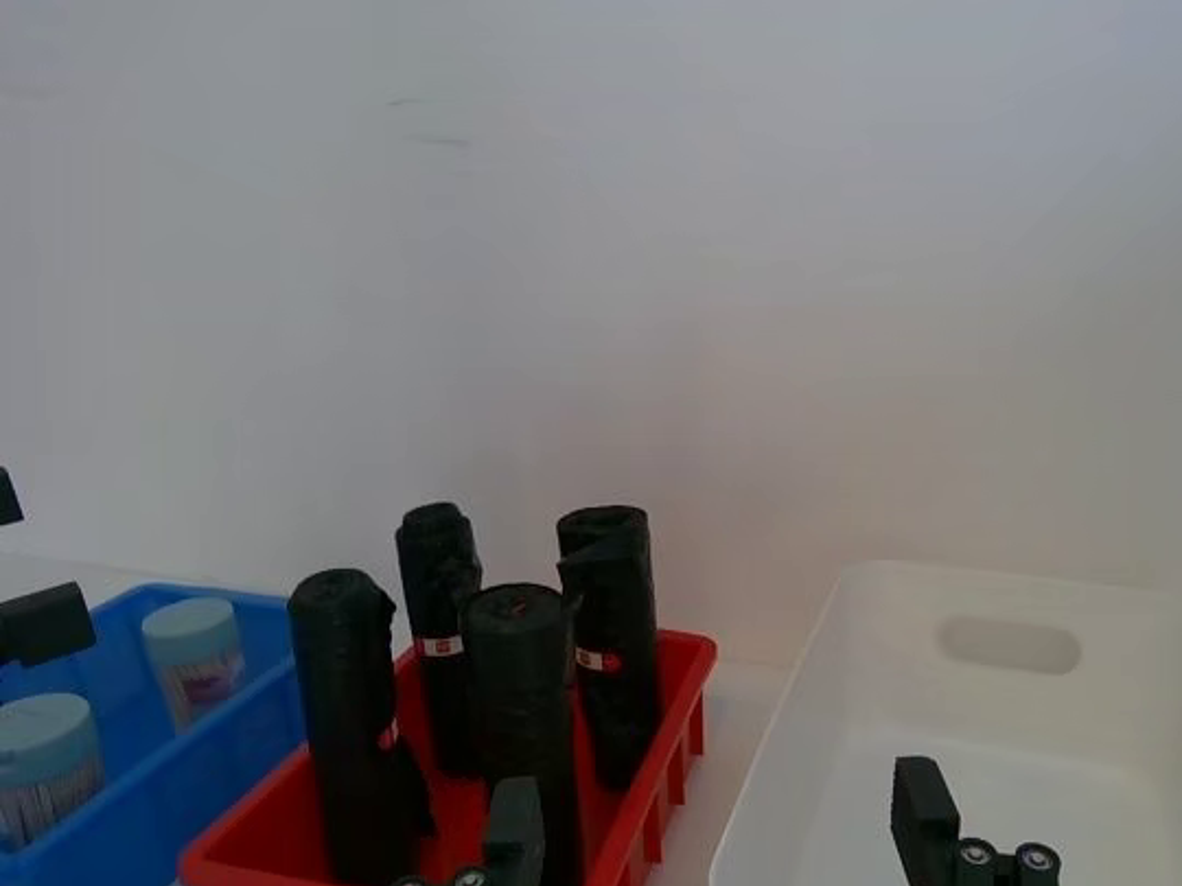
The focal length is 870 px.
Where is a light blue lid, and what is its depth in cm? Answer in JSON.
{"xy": [47, 731], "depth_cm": 41.8}
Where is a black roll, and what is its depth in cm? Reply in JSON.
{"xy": [373, 788], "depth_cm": 38.8}
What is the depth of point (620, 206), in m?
0.527
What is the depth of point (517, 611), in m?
0.351
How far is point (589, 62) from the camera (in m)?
0.501
